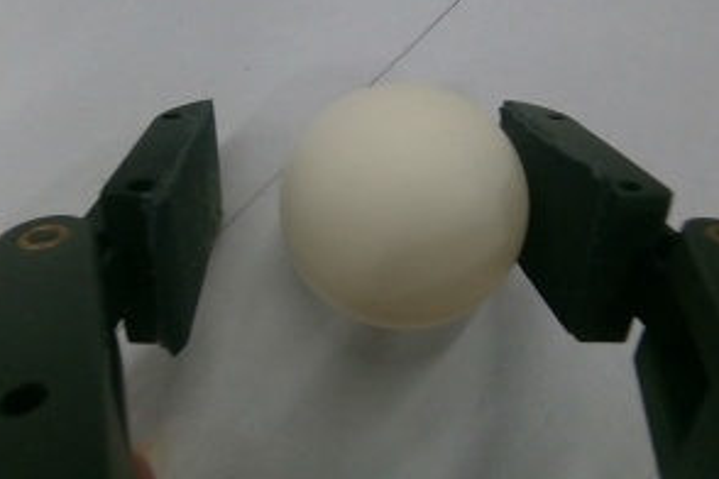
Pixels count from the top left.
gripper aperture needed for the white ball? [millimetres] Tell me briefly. That'd be about 36 mm.
